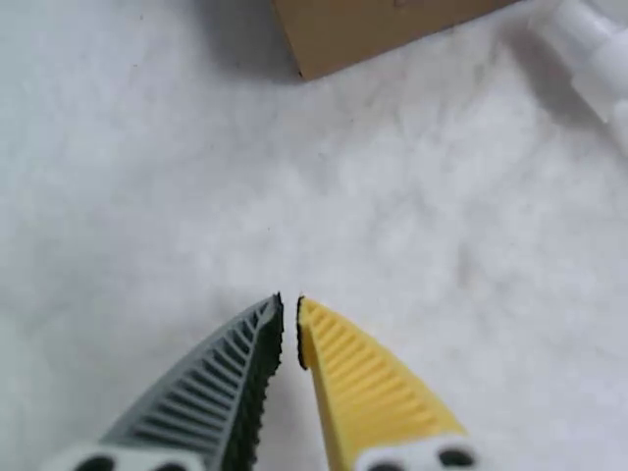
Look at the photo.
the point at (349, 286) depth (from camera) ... 0.154 metres
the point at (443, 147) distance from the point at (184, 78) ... 0.112 metres
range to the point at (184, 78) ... 0.190 metres
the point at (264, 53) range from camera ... 0.185 metres
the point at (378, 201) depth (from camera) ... 0.159 metres
